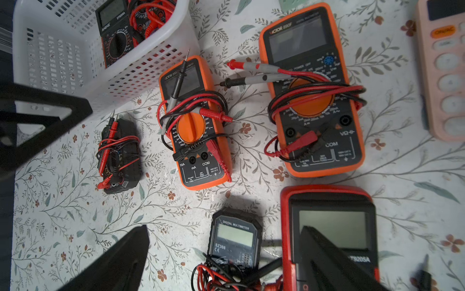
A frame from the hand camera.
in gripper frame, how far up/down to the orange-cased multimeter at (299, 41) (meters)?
Up by 0.102 m.
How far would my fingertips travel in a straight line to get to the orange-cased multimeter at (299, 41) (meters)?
About 0.206 m.
